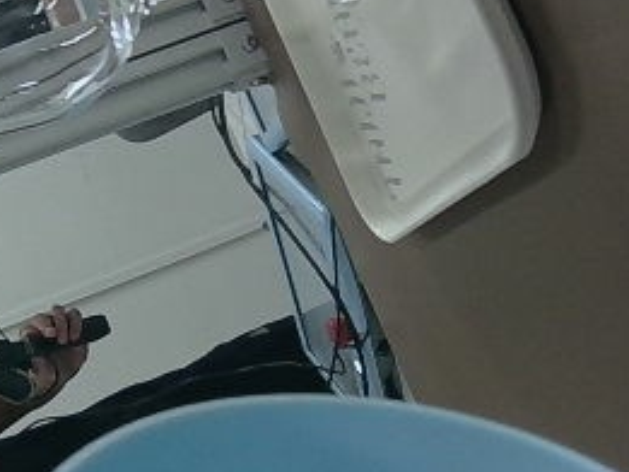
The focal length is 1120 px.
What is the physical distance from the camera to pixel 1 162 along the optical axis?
629 millimetres

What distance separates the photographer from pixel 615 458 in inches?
16.94

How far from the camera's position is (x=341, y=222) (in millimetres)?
663

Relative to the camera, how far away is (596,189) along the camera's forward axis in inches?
14.32

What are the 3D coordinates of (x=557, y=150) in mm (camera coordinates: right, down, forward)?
(80, -28, 378)

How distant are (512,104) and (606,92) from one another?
37 mm

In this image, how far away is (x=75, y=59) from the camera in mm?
453

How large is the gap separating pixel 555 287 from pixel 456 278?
0.095m

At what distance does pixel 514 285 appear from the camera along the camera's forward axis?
457 millimetres

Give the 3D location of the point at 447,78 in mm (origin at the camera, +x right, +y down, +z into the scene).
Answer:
(50, -60, 434)

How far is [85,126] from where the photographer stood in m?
0.637

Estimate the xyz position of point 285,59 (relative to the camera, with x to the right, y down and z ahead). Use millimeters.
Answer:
(-16, -98, 623)

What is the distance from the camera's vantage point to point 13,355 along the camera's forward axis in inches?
51.72

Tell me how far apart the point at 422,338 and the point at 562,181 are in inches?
9.16

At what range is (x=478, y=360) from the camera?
533 mm
